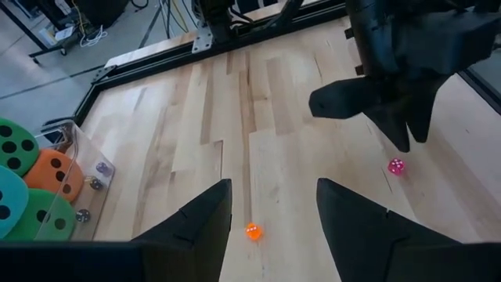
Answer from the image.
**How should the TCP move vertically in its camera image, up or down, to point straight at the tiny orange die at <254, 230>? Tell me briefly.**
Down, as the camera sees it.

**Measure the sideways offset of the tiny orange die at <254, 230> from the jaws. In cm, please. Tell me briefly.**
From here, 0.9 cm to the left.

**In the direction the fingers point, how far is the tiny orange die at <254, 230> ahead of the jaws, in cm? Tell me briefly.**
Approx. 14.3 cm.

